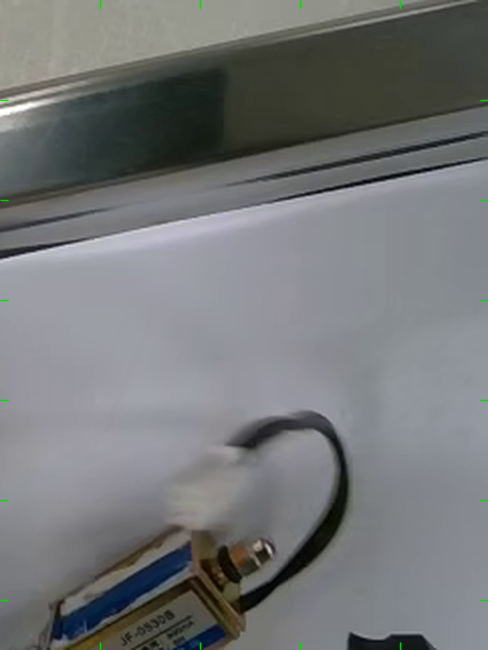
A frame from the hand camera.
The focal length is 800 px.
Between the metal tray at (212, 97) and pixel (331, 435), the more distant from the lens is pixel (331, 435).
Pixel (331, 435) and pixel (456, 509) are 2.6 cm apart.
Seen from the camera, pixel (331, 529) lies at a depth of 13.7 cm.
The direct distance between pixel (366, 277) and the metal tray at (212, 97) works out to 4.9 cm.
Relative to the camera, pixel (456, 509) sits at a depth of 13.9 cm.
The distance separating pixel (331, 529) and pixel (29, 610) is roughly 5.3 cm.
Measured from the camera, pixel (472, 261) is 12.8 cm away.
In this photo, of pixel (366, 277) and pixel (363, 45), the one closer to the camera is pixel (363, 45).
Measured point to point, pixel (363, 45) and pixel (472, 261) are 5.1 cm apart.
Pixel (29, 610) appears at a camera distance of 13.3 cm.
